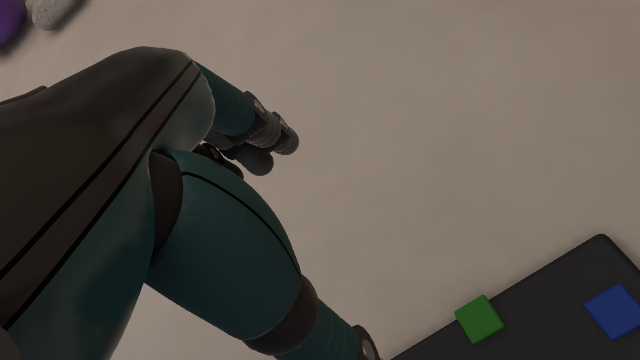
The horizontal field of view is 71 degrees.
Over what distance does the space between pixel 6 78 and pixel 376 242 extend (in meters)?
1.196

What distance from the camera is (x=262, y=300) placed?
100 mm

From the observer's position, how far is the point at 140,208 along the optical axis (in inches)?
2.93

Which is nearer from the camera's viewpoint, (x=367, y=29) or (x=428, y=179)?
(x=428, y=179)

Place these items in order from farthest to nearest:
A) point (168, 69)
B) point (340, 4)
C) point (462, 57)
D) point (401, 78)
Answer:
point (340, 4), point (401, 78), point (462, 57), point (168, 69)

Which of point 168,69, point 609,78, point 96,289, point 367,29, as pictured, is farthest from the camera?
point 367,29

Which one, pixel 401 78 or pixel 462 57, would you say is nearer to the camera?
pixel 462 57

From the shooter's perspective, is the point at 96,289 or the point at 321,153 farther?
the point at 321,153

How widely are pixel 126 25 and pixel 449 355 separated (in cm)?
87.3

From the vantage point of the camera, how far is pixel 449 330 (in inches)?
13.86

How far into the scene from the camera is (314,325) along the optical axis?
0.114m

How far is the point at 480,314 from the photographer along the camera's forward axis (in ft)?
1.122

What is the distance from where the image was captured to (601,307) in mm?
304

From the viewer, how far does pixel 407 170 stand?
0.440 meters

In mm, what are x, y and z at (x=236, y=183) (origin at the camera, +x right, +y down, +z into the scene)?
(-18, 1, 97)

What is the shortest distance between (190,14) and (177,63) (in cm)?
74.3

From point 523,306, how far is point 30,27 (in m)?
1.403

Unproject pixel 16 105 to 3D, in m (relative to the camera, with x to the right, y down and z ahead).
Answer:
(-0.051, -0.012, 0.075)

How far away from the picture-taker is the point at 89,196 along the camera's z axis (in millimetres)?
67

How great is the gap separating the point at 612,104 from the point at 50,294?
1.364ft

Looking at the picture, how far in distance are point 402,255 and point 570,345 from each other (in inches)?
5.78

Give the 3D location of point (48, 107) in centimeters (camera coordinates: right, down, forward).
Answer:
(-4.5, -1.2, 7.5)

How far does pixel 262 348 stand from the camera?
0.110m
